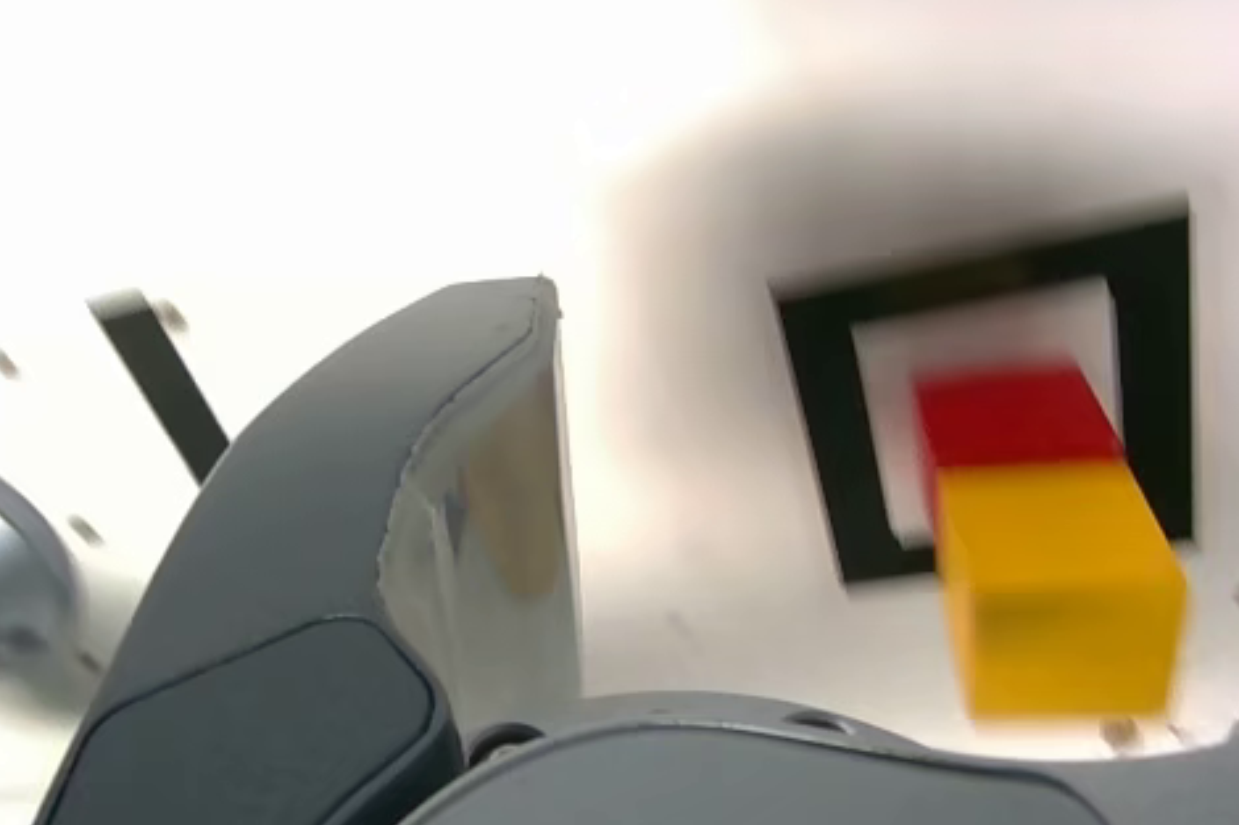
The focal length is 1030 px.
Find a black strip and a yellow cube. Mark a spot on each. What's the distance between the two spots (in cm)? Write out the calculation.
Black strip: pixel (141, 341), depth ≈ 30.6 cm
Yellow cube: pixel (1061, 573), depth ≈ 20.9 cm
Gap across the image ≈ 23.2 cm
Depth gap = 30.6 - 20.9 = 9.7 cm
Distance = √(gap across the image² + depth gap²) = √(23.2² + 9.7²) = 25.1 cm
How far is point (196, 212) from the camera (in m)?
0.279
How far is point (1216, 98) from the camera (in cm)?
22.4
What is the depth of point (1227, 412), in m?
0.262
